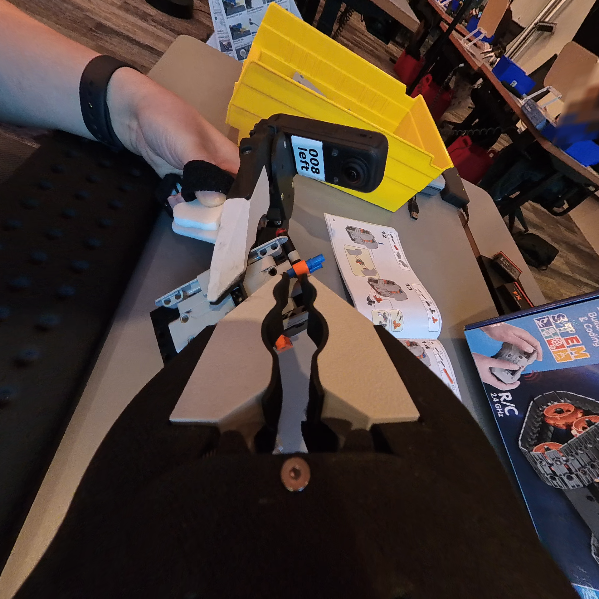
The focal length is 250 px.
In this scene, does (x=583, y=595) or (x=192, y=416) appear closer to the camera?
(x=192, y=416)

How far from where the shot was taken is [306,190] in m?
0.357

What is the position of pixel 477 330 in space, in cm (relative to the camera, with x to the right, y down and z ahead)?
(21.4, 3.8, 30.2)

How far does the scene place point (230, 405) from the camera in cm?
6.8

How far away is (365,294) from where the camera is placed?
11.33 inches

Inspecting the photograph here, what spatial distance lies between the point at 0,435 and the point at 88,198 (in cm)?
16.9

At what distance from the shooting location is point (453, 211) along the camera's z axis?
0.517m

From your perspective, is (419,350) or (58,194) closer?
(58,194)

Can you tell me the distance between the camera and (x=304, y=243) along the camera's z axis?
0.307 metres

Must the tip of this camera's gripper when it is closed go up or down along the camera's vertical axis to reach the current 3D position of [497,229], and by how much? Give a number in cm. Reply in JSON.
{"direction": "up", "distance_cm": 14.4}

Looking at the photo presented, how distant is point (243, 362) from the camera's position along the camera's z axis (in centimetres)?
8.0

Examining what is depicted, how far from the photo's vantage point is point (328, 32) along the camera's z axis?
1.174 meters

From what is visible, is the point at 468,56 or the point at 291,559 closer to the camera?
the point at 291,559

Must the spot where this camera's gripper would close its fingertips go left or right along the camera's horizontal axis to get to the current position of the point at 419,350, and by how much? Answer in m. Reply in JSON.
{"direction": "right", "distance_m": 0.139}

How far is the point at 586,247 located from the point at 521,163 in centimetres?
274.1

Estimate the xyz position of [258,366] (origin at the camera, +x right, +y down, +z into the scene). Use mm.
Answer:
(-13, 21, 79)

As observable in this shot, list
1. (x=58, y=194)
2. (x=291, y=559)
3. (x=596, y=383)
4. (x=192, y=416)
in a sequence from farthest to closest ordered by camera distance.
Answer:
(x=596, y=383) > (x=58, y=194) > (x=192, y=416) > (x=291, y=559)

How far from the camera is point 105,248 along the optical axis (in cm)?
19.1

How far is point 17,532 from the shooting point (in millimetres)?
127

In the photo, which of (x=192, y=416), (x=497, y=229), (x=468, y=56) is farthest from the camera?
(x=468, y=56)

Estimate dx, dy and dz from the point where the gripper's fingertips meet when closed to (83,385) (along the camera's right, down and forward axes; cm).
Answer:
(-13.8, 6.9, 1.0)

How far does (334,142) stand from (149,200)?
170mm

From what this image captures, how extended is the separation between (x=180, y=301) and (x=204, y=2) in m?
3.360

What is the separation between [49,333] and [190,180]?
0.128m

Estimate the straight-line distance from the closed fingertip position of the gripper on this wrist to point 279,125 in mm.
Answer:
146

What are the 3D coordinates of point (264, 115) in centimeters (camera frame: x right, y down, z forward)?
(-4.2, -21.9, 30.0)

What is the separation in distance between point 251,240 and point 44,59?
0.707 feet
